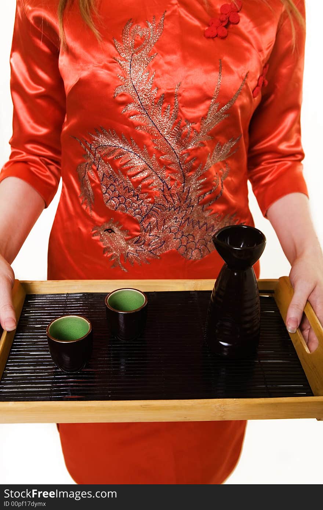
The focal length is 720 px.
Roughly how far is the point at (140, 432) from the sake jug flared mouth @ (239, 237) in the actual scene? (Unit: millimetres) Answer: 350
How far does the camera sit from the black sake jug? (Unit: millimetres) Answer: 778
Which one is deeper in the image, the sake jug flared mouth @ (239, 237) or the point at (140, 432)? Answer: point at (140, 432)
